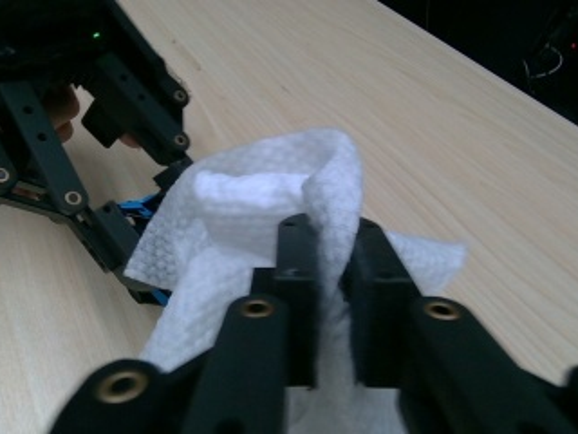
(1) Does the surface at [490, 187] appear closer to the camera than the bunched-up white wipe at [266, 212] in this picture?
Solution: no
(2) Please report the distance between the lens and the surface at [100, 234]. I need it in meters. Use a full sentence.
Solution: The surface at [100, 234] lies at roughly 0.144 m from the camera.
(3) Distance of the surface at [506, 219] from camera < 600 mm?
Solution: yes
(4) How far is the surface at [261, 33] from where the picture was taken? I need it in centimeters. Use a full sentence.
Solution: Looking through the camera, the surface at [261, 33] is about 41.6 cm away.
